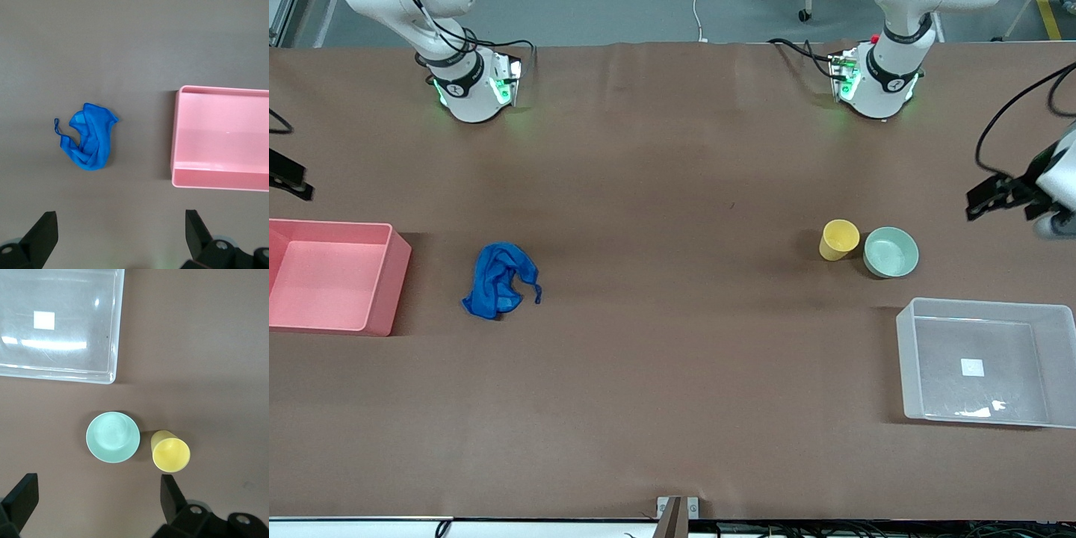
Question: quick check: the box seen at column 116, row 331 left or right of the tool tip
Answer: right

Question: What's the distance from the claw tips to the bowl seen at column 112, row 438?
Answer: 0.364 metres

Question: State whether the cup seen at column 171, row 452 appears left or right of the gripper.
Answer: right

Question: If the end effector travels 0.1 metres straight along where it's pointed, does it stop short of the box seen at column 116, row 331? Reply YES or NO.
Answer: YES

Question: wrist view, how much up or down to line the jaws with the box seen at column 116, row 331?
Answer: 0.176 metres up

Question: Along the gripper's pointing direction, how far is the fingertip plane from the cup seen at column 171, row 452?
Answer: 0.318 metres

